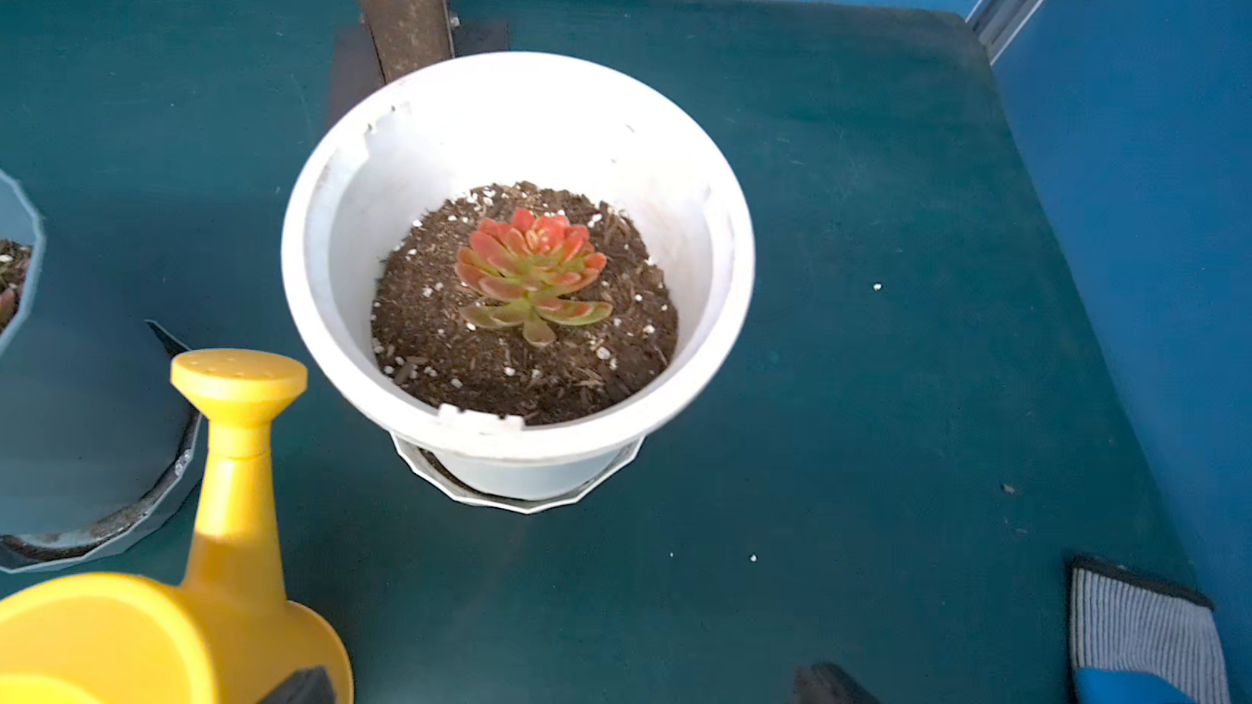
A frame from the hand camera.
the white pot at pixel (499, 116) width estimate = 17.0cm
